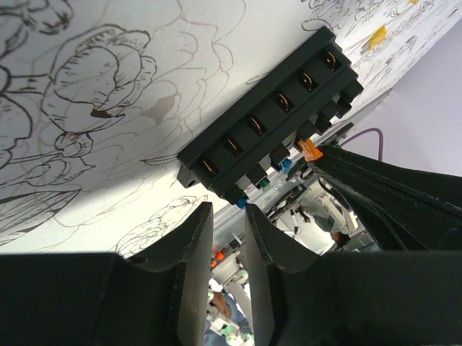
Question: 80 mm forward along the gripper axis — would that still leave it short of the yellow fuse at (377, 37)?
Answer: Yes

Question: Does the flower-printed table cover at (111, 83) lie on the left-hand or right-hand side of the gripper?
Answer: Left, that's it.

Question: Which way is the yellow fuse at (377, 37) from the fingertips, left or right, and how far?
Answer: I'd say 11.3 cm to the right.

